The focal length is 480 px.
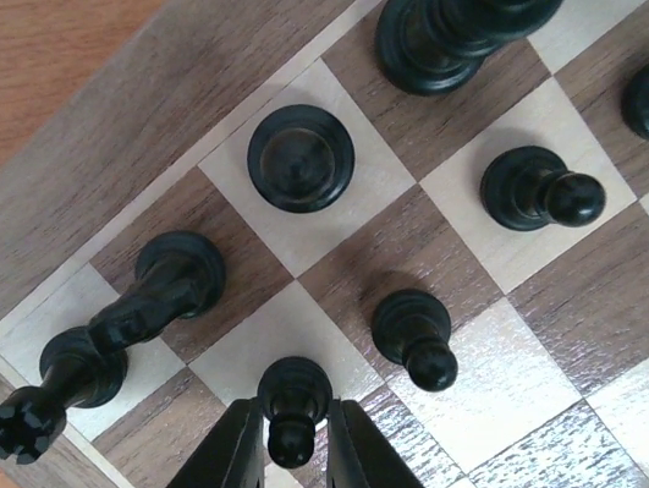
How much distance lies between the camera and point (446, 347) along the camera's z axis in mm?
80

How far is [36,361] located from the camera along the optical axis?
0.325 ft

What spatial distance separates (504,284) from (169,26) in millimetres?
81

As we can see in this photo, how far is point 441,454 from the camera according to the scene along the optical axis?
0.11 metres

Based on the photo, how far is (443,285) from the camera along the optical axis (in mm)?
98

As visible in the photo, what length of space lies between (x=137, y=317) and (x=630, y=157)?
9.3 centimetres

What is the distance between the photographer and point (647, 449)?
10.7 cm

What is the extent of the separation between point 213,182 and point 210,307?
0.03 m

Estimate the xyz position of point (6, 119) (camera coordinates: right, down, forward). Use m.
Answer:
(-0.078, -0.031, 0.112)

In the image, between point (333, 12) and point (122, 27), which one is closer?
point (333, 12)

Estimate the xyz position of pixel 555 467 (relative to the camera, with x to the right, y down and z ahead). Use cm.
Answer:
(5.1, 5.0, 10.7)

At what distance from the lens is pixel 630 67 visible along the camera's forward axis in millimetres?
90

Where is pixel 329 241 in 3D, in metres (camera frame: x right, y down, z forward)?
(0.001, 0.000, 0.095)

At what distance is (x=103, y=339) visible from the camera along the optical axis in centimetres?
6.6

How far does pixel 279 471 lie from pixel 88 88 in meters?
0.09

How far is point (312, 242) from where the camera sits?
0.313ft

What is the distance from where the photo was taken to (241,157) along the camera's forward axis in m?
0.09

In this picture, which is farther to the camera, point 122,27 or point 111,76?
point 122,27

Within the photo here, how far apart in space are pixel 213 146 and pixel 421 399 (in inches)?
2.67

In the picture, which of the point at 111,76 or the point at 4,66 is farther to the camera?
the point at 4,66
